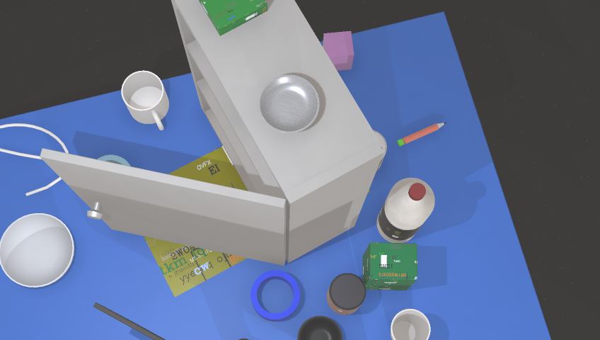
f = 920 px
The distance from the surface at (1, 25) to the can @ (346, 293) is 154 cm.
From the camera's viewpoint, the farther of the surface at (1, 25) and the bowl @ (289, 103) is the surface at (1, 25).
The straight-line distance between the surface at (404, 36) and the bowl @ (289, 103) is 75 cm.
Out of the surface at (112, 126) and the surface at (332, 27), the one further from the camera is the surface at (332, 27).
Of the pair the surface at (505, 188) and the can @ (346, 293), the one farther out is the surface at (505, 188).
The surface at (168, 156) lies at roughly 199 cm from the camera.
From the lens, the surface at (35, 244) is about 194 cm away.
